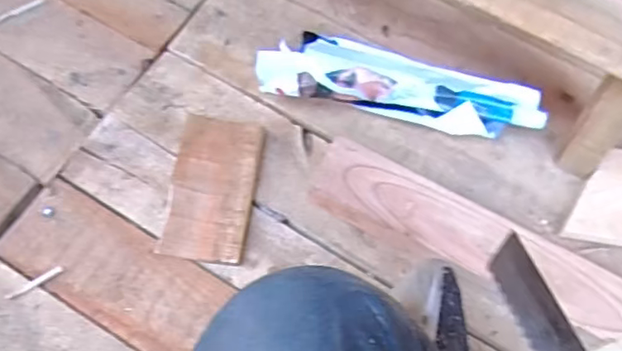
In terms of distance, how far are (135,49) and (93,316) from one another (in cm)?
27.1

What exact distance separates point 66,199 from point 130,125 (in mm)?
92

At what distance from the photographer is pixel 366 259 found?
511 millimetres

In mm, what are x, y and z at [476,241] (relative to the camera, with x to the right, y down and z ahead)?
(142, 56, 491)

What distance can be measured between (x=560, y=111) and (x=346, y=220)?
25.6 cm

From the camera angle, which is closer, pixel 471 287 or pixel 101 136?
pixel 471 287

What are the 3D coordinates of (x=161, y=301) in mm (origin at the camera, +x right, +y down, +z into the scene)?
(-128, 108, 490)

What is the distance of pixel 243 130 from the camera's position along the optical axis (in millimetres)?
546

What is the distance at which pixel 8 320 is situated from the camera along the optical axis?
0.479 m

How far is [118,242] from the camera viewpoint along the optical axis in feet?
1.679

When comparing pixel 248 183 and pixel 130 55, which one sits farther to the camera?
pixel 130 55

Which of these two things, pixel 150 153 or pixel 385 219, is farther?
pixel 150 153

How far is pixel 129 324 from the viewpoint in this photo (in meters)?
0.485

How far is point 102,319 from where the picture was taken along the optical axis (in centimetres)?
48.6

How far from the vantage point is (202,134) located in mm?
543

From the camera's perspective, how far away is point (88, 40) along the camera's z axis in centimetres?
59.7

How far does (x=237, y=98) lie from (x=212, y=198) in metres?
0.113

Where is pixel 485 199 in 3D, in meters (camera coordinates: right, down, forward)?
(0.165, 0.022, 0.539)

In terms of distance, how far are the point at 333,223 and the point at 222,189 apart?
0.106 metres

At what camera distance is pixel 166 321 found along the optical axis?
0.484 meters

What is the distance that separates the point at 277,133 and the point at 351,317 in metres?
0.303
